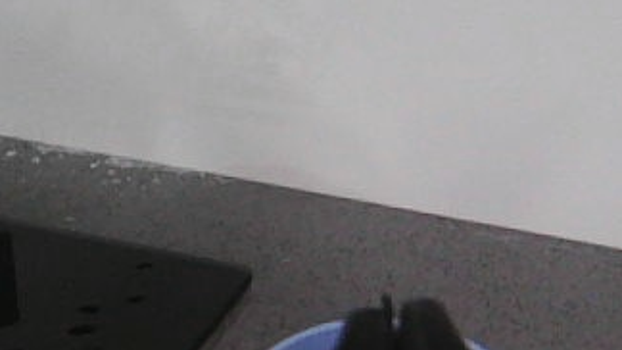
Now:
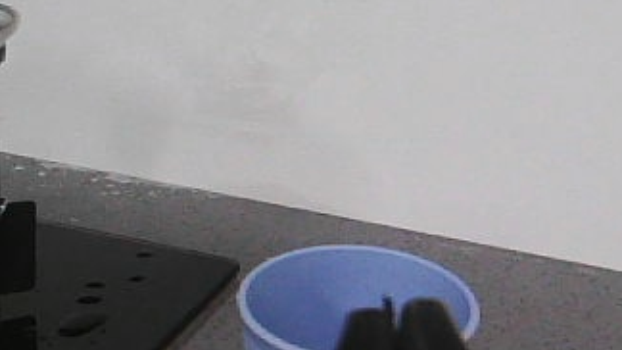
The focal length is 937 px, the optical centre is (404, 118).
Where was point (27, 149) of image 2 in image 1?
[20, 130]
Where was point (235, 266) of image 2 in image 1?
[247, 275]
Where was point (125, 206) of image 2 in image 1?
[127, 199]
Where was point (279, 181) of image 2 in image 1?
[296, 164]
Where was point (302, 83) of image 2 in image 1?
[316, 57]
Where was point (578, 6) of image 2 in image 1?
out of view
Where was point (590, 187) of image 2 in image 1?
out of view
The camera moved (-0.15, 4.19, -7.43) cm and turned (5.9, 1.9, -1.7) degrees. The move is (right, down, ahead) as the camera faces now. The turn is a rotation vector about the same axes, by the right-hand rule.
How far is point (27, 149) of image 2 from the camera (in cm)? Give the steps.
Match in image 1: (20, 130)
Lens distortion: small
With the camera's turn undone = (20, 130) rotated by (-5.9, -1.9, 1.7) degrees = (-21, 216)
Parallax in y = 216 - 149 = 67 px
Pixels from centre = 216 - 118 = 98 px
Depth = (focal length × move down - pixels from centre × move ahead) / parallax = (937 × 4.19 - 98 × (-7.43)) / 67 = (3926.03 - (-728.14)) / 67 = 4654.17 / 67 = 69.5 cm
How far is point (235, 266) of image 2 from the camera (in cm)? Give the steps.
Match in image 1: (247, 275)
Lens distortion: small
With the camera's turn undone = (247, 275) rotated by (-5.9, -1.9, 1.7) degrees = (205, 372)
Parallax in y = 372 - 266 = 106 px
Pixels from centre = 372 - 118 = 254 px
Depth = (focal length × move down - pixels from centre × move ahead) / parallax = (937 × 4.19 - 254 × (-7.43)) / 106 = (3926.03 - (-1887.22)) / 106 = 5813.25 / 106 = 54.8 cm
